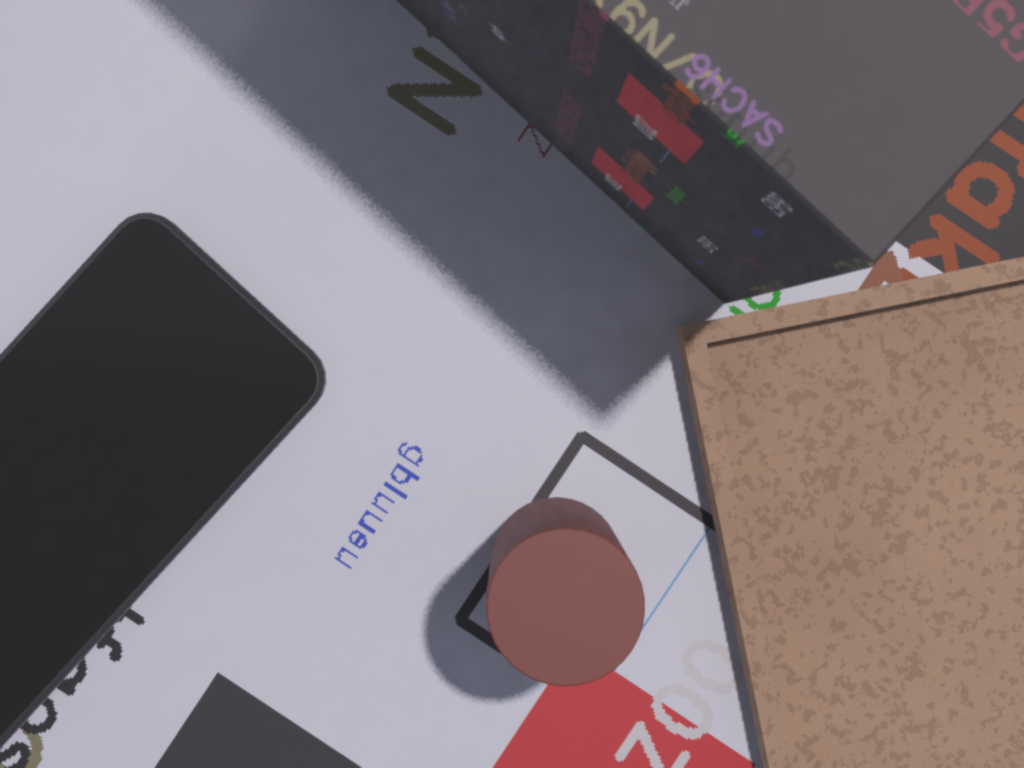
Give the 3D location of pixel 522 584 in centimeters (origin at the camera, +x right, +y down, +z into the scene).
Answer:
(0.3, 4.9, 40.7)

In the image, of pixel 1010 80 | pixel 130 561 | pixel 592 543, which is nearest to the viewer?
pixel 1010 80

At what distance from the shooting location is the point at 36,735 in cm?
49.7

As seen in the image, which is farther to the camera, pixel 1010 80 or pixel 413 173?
pixel 413 173

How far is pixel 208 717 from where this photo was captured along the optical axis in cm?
49.7

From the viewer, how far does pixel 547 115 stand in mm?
449

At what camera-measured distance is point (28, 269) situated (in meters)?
0.49

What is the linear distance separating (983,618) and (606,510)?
0.377 ft

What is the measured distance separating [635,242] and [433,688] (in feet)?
0.47

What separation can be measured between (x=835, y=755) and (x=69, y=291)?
0.26 meters

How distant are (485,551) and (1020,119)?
0.20 meters

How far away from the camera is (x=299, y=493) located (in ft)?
1.63

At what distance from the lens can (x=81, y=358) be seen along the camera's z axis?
487 millimetres

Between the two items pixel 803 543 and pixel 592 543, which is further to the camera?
pixel 803 543

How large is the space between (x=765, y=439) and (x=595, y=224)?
0.08 m

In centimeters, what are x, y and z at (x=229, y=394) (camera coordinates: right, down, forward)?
(-8.2, 0.3, 48.7)

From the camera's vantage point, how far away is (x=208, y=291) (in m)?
0.49

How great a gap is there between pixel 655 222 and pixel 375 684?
159mm

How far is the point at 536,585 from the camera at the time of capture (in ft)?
1.33

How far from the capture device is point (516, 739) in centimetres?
49.7

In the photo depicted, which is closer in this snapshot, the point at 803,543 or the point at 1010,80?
the point at 1010,80

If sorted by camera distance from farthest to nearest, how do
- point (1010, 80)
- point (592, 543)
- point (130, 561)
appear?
point (130, 561)
point (592, 543)
point (1010, 80)

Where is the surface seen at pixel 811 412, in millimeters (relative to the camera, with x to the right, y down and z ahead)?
(88, 8, 493)
